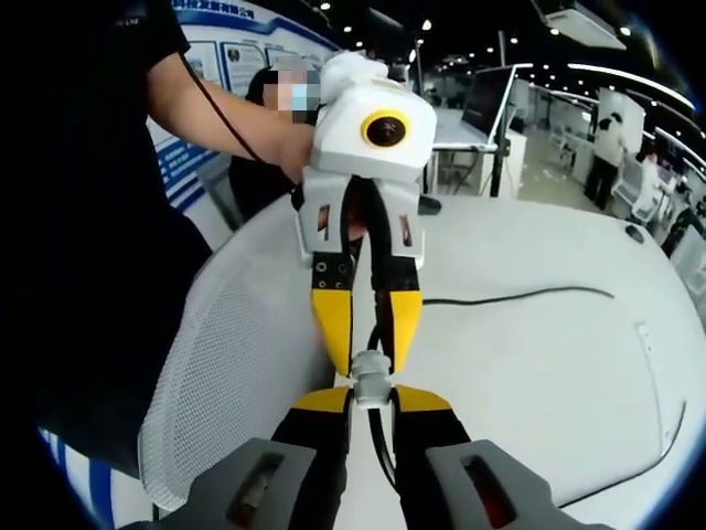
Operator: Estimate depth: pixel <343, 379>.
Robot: Around 27.2 centimetres.
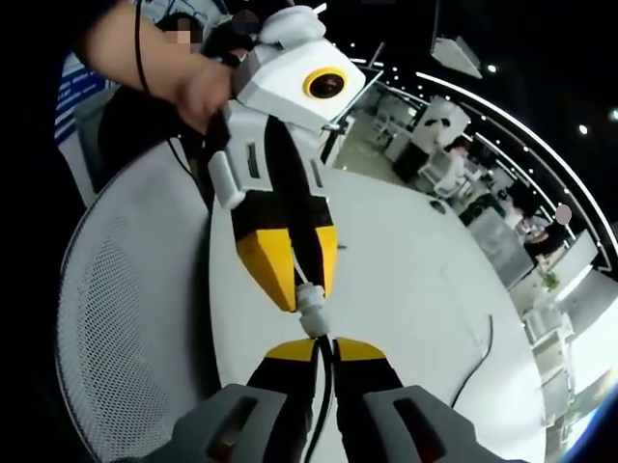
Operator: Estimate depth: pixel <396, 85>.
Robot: Around 399.7 centimetres.
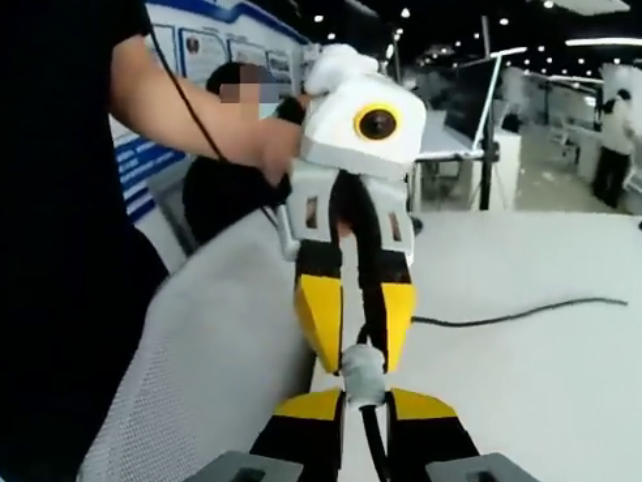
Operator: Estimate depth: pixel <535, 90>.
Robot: Around 330.9 centimetres.
